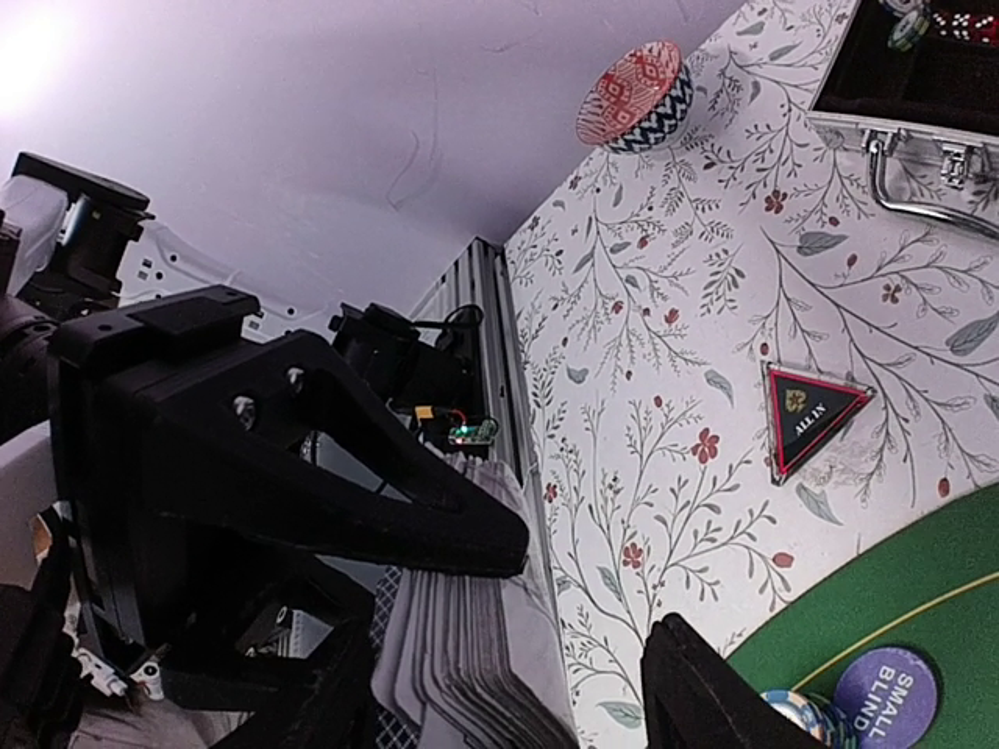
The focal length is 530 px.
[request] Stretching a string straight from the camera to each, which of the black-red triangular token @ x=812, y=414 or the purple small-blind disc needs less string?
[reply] the purple small-blind disc
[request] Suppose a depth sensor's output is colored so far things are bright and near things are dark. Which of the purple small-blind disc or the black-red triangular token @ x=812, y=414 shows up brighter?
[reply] the black-red triangular token
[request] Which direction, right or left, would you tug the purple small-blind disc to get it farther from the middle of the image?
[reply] right
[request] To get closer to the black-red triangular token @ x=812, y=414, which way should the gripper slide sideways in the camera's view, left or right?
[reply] right
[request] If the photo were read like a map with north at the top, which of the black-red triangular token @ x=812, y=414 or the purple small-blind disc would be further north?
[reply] the black-red triangular token
